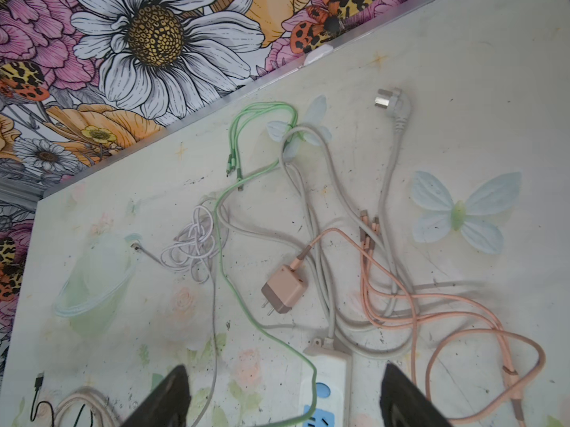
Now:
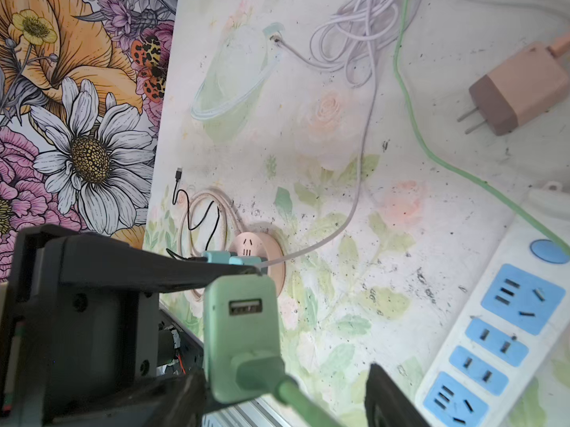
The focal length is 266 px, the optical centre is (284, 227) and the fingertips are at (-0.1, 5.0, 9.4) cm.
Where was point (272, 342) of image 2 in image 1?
out of view
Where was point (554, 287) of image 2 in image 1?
[329, 414]
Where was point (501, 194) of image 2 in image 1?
[296, 351]
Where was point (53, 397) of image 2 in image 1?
out of view
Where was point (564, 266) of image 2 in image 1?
[329, 397]
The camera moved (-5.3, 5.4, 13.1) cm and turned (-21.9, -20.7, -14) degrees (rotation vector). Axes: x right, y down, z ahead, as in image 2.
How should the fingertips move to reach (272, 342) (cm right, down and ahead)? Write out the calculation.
In image 1: out of view, so can't triangulate
Depth ≈ 9.9 cm
Right of the camera ≈ -0.5 cm
Down from the camera ≈ 4.0 cm
Offset = (right, down, depth) - fingertips = (-0.5, 4.0, 9.9) - (-0.1, 5.0, 9.4) = (-0.4, -1.0, 0.5) cm
If I closed now, would that point be between the fingertips? maybe
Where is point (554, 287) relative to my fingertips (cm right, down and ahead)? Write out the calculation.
In image 1: (329, 414)
Lens distortion: small
With the camera's turn undone = (329, 414) rotated by (21.9, 20.7, 14) degrees = (387, 315)
Shift in x = 387 - 554 = -167 px
Pixels from centre = 387 - 284 = 103 px
Depth = (focal length · move right - pixels from centre · move ahead) / shift = (266 · (-5.3) - 103 · 13.1) / (-167) = (-1409.8 - 1349.3) / (-167) = -2759.1 / (-167) = 16.5 cm
Right of the camera ≈ 16.8 cm
Down from the camera ≈ 3.5 cm
Offset = (right, down, depth) - fingertips = (16.8, 3.5, 16.5) - (-0.1, 5.0, 9.4) = (16.9, -1.5, 7.1) cm
If I closed now, would that point be between the fingertips? no
